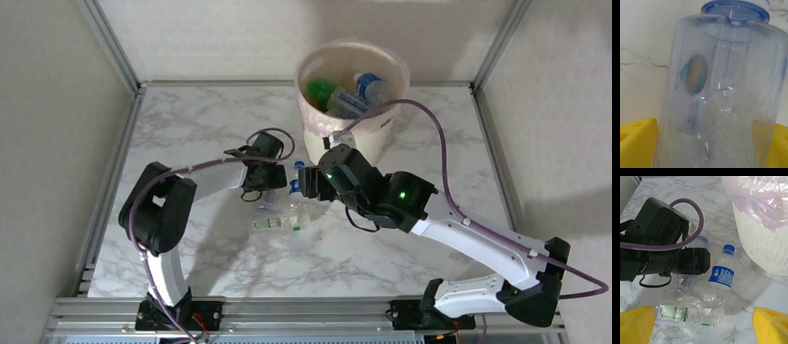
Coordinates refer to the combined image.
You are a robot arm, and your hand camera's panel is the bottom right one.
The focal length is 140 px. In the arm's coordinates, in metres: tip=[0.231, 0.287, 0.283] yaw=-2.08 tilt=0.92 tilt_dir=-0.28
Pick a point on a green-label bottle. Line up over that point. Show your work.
Green-label bottle: at (688, 314)
Going straight down, the gripper lands at: (736, 324)
Gap right in the image ≈ -0.097 m
Gap up in the image ≈ 0.020 m
Image right, in the arm's axes = (cos(yaw), sin(yaw)) = (cos(-2.08), sin(-2.08)) = (-0.487, -0.873)
Image up, in the arm's axes = (-sin(yaw), cos(yaw)) = (0.873, -0.487)
Move = gap right × image right + gap up × image up = -0.097 × (-0.487, -0.873) + 0.020 × (0.873, -0.487) = (0.065, 0.075) m
New position = tip + move = (0.231, 0.287) + (0.065, 0.075) = (0.296, 0.362) m
Distance to move = √(0.065² + 0.075²) = 0.099 m
Already lined up (within 0.02 m)? 0.099 ≥ 0.02, so no
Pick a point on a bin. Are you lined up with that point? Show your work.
Bin: at (773, 242)
Going straight down, the gripper lands at: (736, 324)
Gap right in the image ≈ 0.079 m
Gap up in the image ≈ 0.109 m
Image right, in the arm's axes = (cos(yaw), sin(yaw)) = (cos(-2.08), sin(-2.08)) = (-0.487, -0.873)
Image up, in the arm's axes = (-sin(yaw), cos(yaw)) = (0.873, -0.487)
Move = gap right × image right + gap up × image up = 0.079 × (-0.487, -0.873) + 0.109 × (0.873, -0.487) = (0.057, -0.122) m
New position = tip + move = (0.231, 0.287) + (0.057, -0.122) = (0.288, 0.165) m
Distance to move = √(0.057² + (-0.122)²) = 0.135 m
Lined up (within 0.02 m)? 0.135 ≥ 0.02, so no
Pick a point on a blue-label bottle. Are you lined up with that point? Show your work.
Blue-label bottle: at (720, 277)
Going straight down, the gripper lands at: (736, 324)
Gap right in the image ≈ -0.021 m
Gap up in the image ≈ 0.099 m
Image right, in the arm's axes = (cos(yaw), sin(yaw)) = (cos(-2.08), sin(-2.08)) = (-0.487, -0.873)
Image up, in the arm's axes = (-sin(yaw), cos(yaw)) = (0.873, -0.487)
Move = gap right × image right + gap up × image up = -0.021 × (-0.487, -0.873) + 0.099 × (0.873, -0.487) = (0.097, -0.030) m
New position = tip + move = (0.231, 0.287) + (0.097, -0.030) = (0.328, 0.257) m
Distance to move = √(0.097² + (-0.030)²) = 0.102 m
Lined up (within 0.02 m)? 0.102 ≥ 0.02, so no
